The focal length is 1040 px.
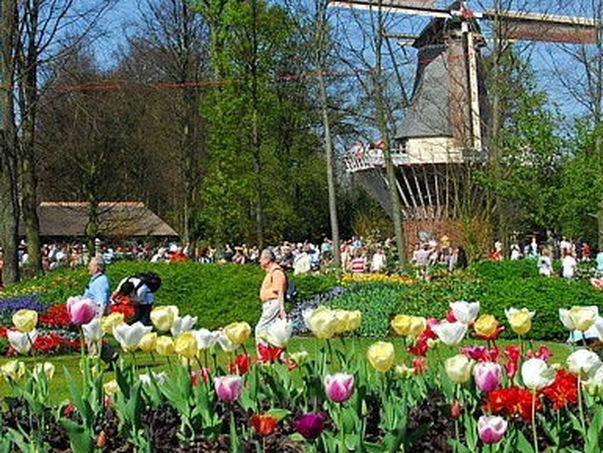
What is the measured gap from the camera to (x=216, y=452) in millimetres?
5083

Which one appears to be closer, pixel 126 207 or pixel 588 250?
pixel 588 250

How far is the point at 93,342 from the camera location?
217 inches

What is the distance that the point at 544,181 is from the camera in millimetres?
29719

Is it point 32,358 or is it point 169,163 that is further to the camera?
point 169,163

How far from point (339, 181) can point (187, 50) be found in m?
24.0

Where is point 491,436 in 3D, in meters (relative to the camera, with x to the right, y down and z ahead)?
(0.69, 0.76, 3.77)

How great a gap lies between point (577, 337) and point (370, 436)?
12.2ft

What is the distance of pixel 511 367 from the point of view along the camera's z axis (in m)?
5.35

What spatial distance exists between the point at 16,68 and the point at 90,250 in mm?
9856

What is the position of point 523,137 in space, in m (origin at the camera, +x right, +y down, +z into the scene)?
(6.16, -2.47, 28.75)

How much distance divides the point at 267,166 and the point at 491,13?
58.8ft

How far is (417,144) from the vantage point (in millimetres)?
39751

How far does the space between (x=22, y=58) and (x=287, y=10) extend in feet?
30.7

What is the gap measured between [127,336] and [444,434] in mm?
1583

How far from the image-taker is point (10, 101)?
24.0 meters

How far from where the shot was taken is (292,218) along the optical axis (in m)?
46.7

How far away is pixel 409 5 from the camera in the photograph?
120 feet

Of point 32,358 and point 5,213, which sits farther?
point 5,213

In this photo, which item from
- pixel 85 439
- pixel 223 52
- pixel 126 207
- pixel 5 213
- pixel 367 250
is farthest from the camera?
pixel 126 207

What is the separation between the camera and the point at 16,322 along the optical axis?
16.7 ft

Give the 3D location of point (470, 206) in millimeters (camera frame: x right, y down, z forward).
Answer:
(4598, -554, 28249)

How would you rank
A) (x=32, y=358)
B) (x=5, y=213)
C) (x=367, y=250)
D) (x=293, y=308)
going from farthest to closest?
1. (x=367, y=250)
2. (x=5, y=213)
3. (x=293, y=308)
4. (x=32, y=358)
